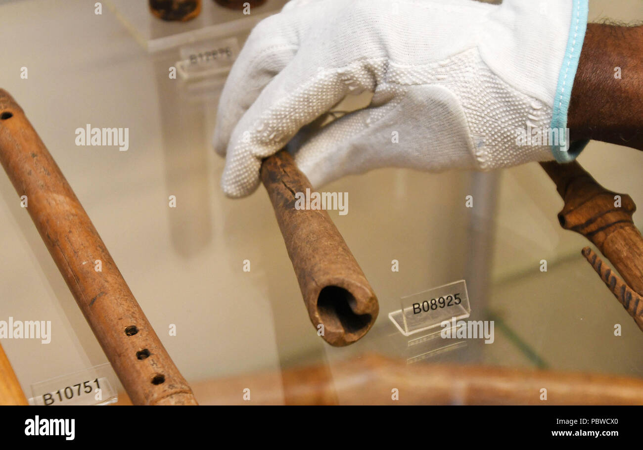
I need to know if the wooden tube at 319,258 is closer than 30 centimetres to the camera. No
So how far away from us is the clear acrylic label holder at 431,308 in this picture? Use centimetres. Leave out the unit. 50.7
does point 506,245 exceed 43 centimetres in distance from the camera Yes
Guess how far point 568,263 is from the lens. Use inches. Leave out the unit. 21.9
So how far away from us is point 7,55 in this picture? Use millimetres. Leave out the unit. 643
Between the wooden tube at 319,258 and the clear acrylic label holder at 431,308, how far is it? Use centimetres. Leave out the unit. 12.9
